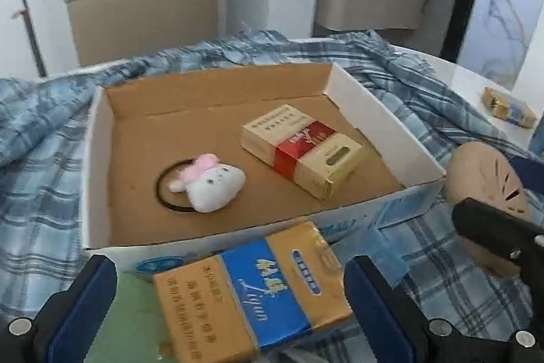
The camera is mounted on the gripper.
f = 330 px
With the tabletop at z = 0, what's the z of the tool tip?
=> 0.064 m
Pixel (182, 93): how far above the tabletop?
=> 0.022 m
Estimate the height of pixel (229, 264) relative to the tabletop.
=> 0.040 m
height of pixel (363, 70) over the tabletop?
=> 0.025 m
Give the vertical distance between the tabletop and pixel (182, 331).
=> 0.038 m
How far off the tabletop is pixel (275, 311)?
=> 0.040 m
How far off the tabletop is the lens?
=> 0.178 m
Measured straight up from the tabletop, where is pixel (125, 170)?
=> 0.000 m
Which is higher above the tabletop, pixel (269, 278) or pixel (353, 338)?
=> Pixel (269, 278)
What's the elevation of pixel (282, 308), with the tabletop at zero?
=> 0.041 m
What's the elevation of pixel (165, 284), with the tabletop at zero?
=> 0.038 m
